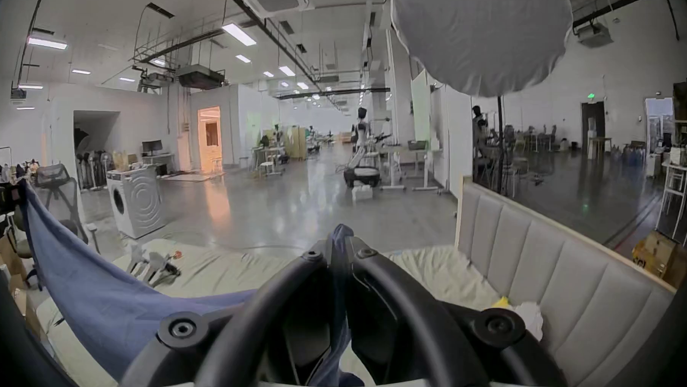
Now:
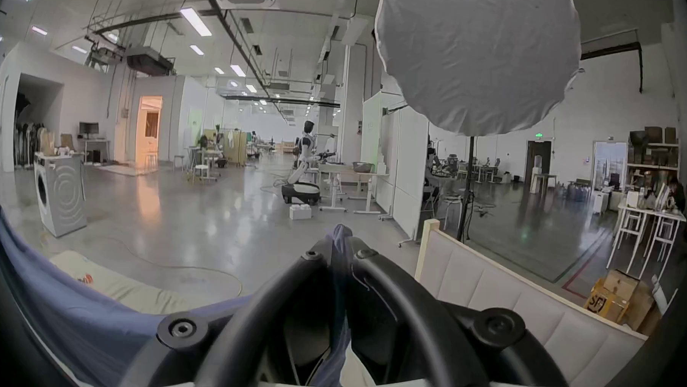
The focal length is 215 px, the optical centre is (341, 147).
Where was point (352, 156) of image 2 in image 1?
[407, 136]
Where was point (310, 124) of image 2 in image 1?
[362, 110]
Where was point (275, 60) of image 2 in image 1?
[321, 55]
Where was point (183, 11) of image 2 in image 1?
[225, 27]
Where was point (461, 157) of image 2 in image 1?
[518, 127]
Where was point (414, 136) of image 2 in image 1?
[460, 108]
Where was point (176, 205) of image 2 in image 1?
[247, 198]
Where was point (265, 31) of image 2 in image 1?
[305, 30]
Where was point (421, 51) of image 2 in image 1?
[432, 33]
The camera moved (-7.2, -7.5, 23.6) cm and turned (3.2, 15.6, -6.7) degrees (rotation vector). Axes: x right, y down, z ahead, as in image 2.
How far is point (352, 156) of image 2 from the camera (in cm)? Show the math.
In image 1: (407, 136)
Lens distortion: small
Corrected for the turn = (407, 136) rotated by (-3.2, -15.6, 6.7) degrees = (347, 152)
Shift in x = 347 - 352 = -5 px, too small to triangulate
Depth: about 554.6 cm
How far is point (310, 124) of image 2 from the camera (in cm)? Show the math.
In image 1: (362, 110)
Lens distortion: small
Corrected for the turn = (362, 110) rotated by (-3.2, -15.6, 6.7) degrees = (307, 121)
Shift in x = 307 - 310 = -3 px, too small to triangulate
Depth: about 395.4 cm
